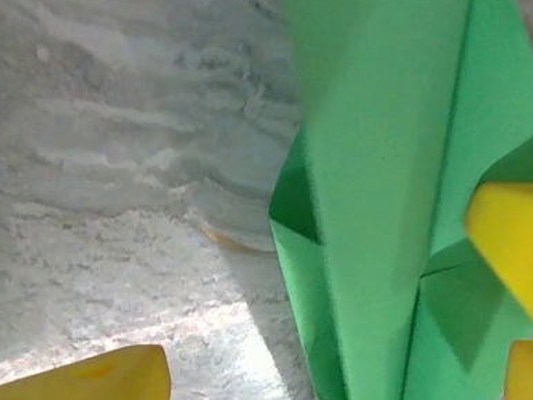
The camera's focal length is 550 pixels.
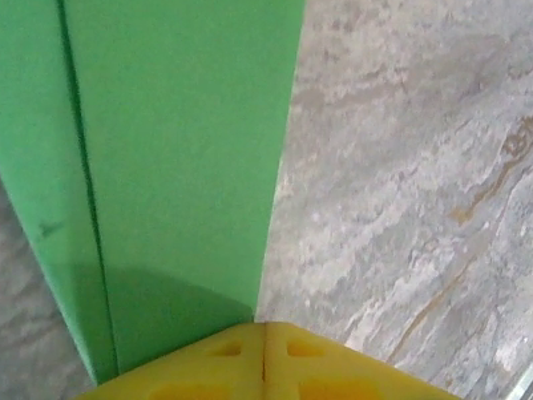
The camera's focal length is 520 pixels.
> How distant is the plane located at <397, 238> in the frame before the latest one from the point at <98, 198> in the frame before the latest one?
around 7.3 centimeters
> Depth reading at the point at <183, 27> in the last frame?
around 6.8 centimeters
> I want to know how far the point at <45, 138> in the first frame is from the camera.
around 11.2 centimeters
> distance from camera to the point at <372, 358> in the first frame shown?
around 14.5 centimeters
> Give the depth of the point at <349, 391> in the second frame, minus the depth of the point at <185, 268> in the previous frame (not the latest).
-5.9 centimeters
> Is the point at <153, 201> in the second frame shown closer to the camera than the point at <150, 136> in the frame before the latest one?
yes
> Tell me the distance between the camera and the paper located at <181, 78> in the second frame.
around 7.0 centimeters
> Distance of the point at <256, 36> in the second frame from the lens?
around 7.6 centimeters
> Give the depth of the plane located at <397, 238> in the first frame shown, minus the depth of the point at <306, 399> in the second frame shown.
6.6 centimeters
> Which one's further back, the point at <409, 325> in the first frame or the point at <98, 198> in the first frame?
the point at <409, 325> in the first frame
